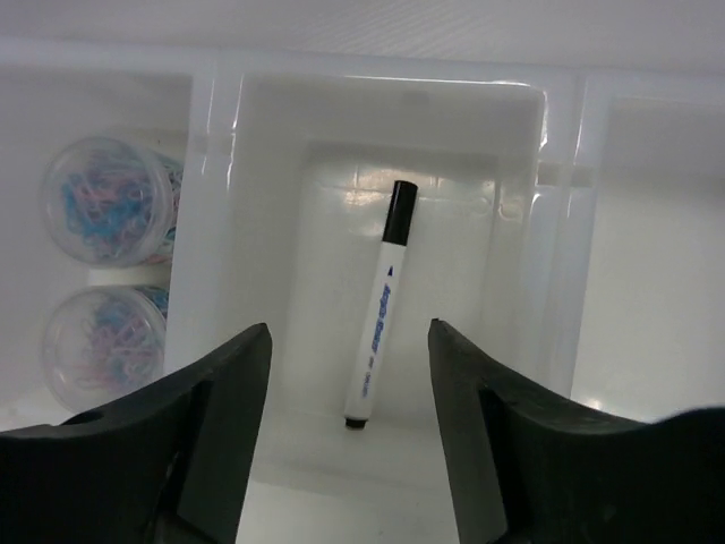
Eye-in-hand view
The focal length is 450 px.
**how far is the translucent white tray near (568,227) in front of gripper along the direction its pointing**
The fingertips would draw even with the translucent white tray after a forward move of 21mm.

**Please say if the translucent white tray is on the left or right of the tool.**
To bring the tool in line with the translucent white tray, nudge it right.

